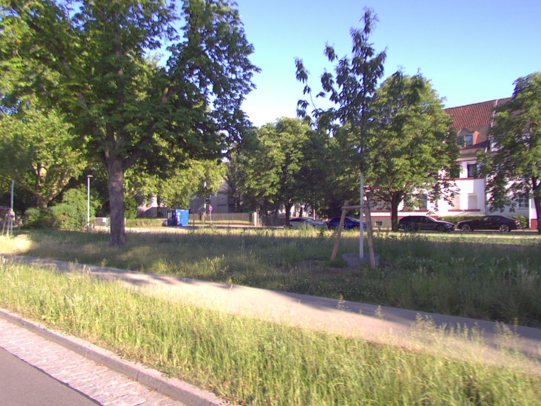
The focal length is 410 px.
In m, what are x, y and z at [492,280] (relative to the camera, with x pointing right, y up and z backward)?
(3.57, -1.21, -6.75)

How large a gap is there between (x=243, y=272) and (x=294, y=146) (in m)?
31.0

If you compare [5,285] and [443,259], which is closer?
[5,285]

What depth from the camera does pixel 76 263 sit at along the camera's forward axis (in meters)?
12.5

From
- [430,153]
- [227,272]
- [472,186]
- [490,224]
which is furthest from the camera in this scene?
[472,186]

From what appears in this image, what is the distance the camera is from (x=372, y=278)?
298 inches

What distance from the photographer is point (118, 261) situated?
12.0 metres

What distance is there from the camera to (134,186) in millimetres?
19997

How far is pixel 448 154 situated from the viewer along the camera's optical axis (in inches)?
1351

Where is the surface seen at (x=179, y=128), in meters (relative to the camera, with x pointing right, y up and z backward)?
(-3.52, 2.80, -15.70)

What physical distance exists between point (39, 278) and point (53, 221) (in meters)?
35.0

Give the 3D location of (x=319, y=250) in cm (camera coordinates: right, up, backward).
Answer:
(144, -137, -1224)

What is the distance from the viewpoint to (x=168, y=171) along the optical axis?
19.2 metres

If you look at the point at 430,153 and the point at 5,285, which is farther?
the point at 430,153

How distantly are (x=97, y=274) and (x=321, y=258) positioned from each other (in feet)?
18.8

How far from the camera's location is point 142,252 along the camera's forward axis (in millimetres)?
13768

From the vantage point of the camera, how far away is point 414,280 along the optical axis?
691 centimetres

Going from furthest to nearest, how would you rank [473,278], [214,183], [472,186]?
1. [214,183]
2. [472,186]
3. [473,278]

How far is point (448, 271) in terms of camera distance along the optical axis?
24.5 feet

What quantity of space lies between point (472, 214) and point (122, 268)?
137 feet

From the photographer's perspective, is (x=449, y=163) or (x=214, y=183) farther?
(x=214, y=183)

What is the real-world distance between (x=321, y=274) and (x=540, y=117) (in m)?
24.7

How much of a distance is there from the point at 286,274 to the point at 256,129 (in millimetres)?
8995
